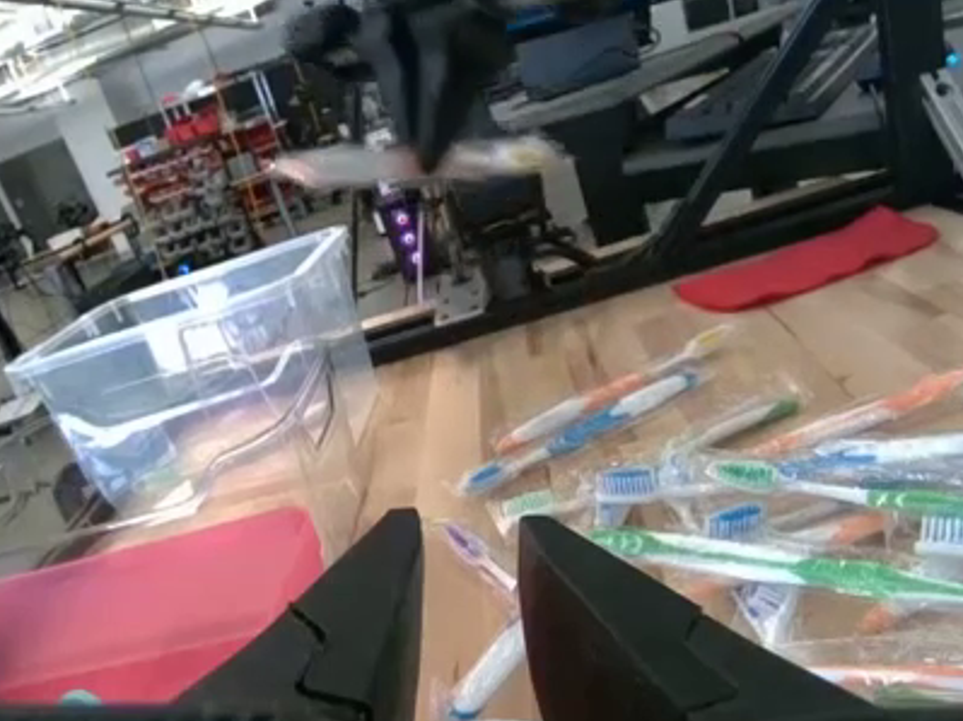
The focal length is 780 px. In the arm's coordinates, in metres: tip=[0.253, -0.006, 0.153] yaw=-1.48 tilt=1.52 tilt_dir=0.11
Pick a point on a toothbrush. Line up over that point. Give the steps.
Toothbrush: at (464, 160)
Where the gripper would land: below the image
Gap right in the image ≈ 0.027 m
Gap up in the image ≈ 0.330 m
Image right, in the arm's axes = (cos(yaw), sin(yaw)) = (cos(-1.48), sin(-1.48)) = (0.091, -0.996)
Image up, in the arm's axes = (-sin(yaw), cos(yaw)) = (0.996, 0.091)
Move = gap right * image right + gap up * image up = 0.027 * (0.091, -0.996) + 0.330 * (0.996, 0.091) = (0.331, 0.003) m
Target = tip + move = (0.253, -0.006) + (0.331, 0.003) = (0.584, -0.003) m
Distance to move = sqrt(0.331^2 + 0.003^2) = 0.331 m
Already lined up (within 0.02 m)? 0.331 >= 0.02, so no
